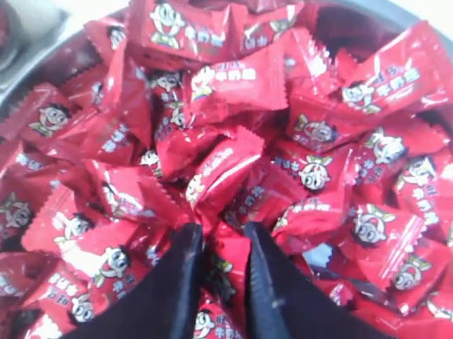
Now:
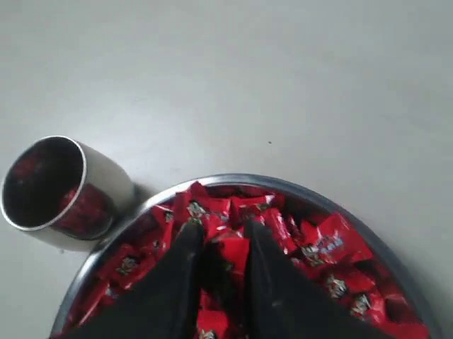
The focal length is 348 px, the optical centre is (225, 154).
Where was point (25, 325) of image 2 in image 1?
out of view
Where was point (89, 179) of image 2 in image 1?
out of view
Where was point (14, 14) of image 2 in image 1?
out of view
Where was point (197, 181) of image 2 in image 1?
out of view
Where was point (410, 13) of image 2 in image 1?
out of view
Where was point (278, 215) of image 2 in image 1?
[308, 42]
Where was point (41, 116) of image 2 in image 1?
out of view
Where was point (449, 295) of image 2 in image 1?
out of view
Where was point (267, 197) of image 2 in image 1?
[290, 13]
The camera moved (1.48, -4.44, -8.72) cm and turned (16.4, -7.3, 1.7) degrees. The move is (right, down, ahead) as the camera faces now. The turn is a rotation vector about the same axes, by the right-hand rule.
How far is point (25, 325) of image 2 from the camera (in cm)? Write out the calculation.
Match in image 1: out of view, so can't triangulate
Depth by eye ≈ 27.8 cm
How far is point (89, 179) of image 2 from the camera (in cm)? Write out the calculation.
Match in image 1: out of view, so can't triangulate
Depth by eye ≈ 22.7 cm
